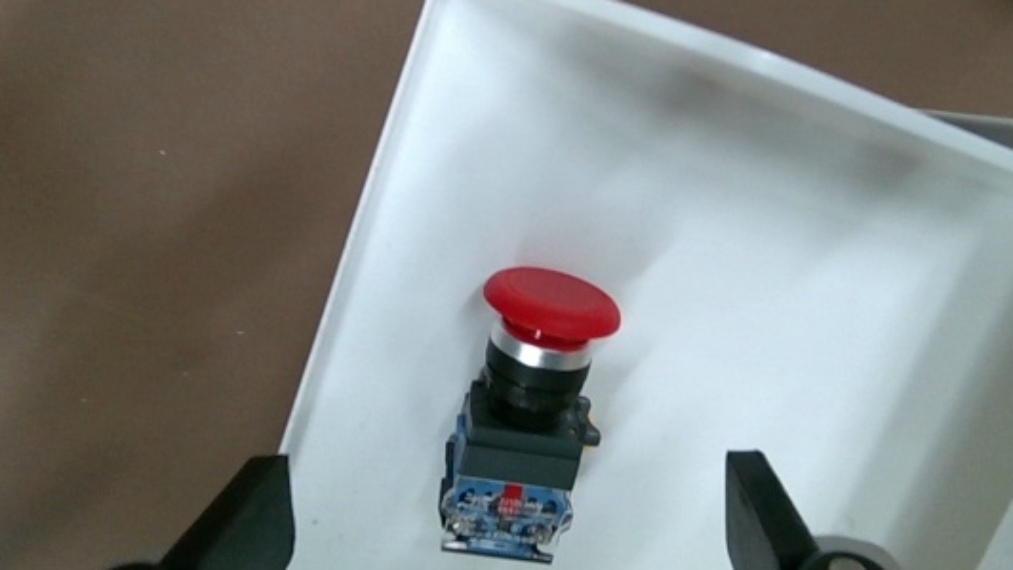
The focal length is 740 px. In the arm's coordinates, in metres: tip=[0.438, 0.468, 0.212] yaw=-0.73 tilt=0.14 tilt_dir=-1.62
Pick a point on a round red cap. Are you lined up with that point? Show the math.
Round red cap: pixel (555, 309)
Where the gripper would land: (502, 378)
Gap right in the picture ≈ 0.015 m
Gap up in the picture ≈ 0.020 m
Picture right, in the arm's axes = (cos(yaw), sin(yaw)) = (cos(-0.73), sin(-0.73)) = (0.745, -0.667)
Picture up, in the arm's axes = (-sin(yaw), cos(yaw)) = (0.667, 0.745)
Move = gap right · picture right + gap up · picture up = 0.015 · (0.745, -0.667) + 0.020 · (0.667, 0.745) = (0.025, 0.005) m
Goal = tip + move = (0.438, 0.468) + (0.025, 0.005) = (0.463, 0.473) m
Length of the move = √(0.025² + 0.005²) = 0.025 m
Lined up (within 0.02 m)? 0.025 ≥ 0.02, so no
